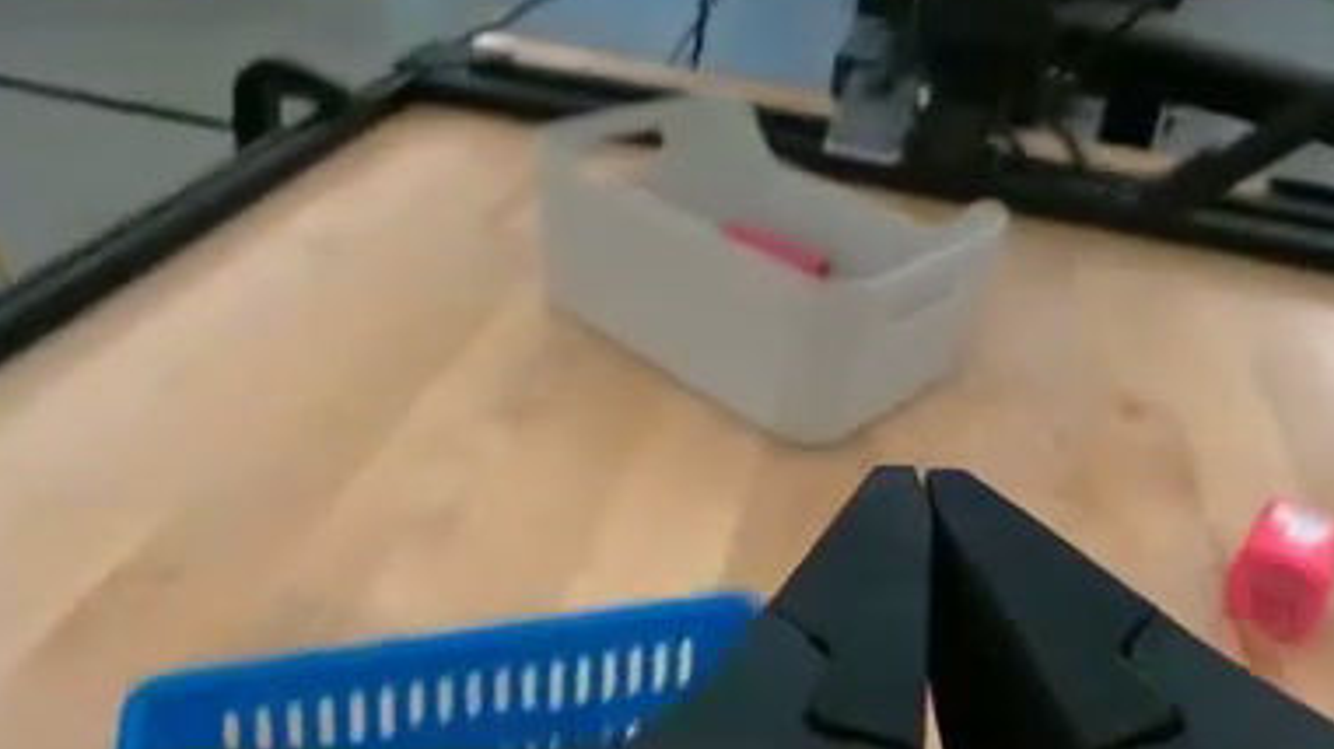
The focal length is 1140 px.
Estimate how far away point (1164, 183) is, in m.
0.744
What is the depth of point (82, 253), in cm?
51.2
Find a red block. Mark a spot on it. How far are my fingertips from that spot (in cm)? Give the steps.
Where the fingertips would meet: at (915, 508), depth ≈ 11.0 cm
Red block: at (1286, 561), depth ≈ 40.4 cm
Forward = object depth − fingertip depth = 40.4 − 11.0 = 29.4 cm
Right of the fingertips ≈ 16.0 cm
Down from the fingertips ≈ 7.1 cm
Total distance = √(forward² + right² + down²) = √(29.4² + 16.0² + 7.1²) = 34.2 cm
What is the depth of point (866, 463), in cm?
47.9
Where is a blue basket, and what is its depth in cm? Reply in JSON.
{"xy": [547, 684], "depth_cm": 29.9}
